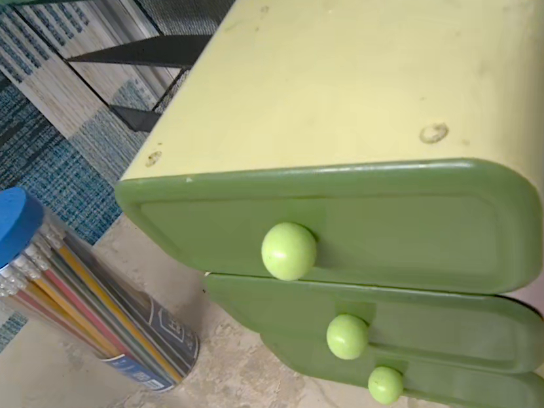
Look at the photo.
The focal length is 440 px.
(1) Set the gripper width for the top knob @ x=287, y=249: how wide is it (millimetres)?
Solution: Just about 23 millimetres.
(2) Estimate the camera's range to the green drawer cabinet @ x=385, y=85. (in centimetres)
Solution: 17.1 centimetres.
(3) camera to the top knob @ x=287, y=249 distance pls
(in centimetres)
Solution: 18.2 centimetres.
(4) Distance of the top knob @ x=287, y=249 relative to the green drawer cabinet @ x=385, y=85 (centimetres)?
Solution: ~7.2 centimetres
